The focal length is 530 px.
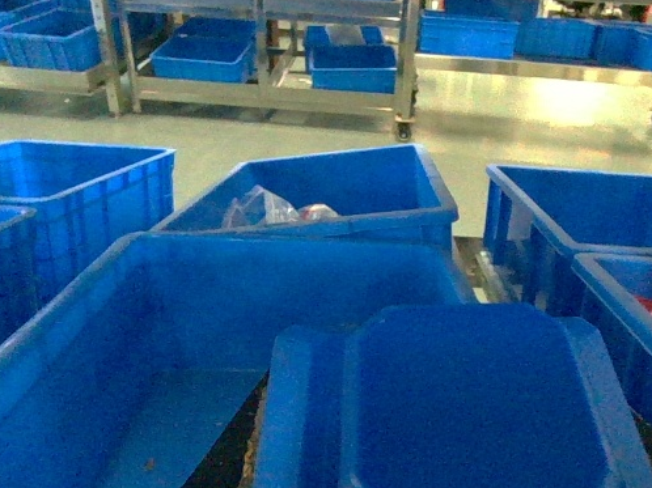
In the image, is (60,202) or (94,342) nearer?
(94,342)

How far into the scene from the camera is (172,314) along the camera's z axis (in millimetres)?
570

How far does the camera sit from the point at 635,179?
0.942 metres

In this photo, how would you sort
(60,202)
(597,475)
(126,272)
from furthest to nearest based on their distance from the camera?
(60,202)
(126,272)
(597,475)

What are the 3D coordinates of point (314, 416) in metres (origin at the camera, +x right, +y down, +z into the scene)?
(-0.001, 0.022, 0.068)

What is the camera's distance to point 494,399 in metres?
0.065

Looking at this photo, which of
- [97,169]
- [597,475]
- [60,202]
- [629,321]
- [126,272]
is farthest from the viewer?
[97,169]

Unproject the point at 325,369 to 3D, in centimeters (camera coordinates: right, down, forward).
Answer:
(0.0, 1.7, 7.1)

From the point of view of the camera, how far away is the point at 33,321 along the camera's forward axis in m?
0.370

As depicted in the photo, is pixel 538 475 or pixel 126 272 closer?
pixel 538 475

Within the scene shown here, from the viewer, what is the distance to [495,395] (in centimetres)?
6.5

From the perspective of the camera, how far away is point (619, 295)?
0.428 metres

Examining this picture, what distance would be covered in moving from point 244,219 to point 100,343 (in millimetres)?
374

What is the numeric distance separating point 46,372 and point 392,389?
0.363m

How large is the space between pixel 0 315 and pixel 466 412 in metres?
0.622

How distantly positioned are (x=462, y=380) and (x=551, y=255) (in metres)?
0.617

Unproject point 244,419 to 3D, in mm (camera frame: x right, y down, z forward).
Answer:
(-11, 24, 72)

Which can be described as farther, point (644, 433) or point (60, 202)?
point (60, 202)

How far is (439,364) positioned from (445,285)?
1.400 ft

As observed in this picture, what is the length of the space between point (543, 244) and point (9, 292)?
617mm

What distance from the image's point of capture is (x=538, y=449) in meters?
0.061

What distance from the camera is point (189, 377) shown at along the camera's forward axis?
1.875 feet

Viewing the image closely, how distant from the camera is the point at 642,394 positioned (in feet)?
1.261
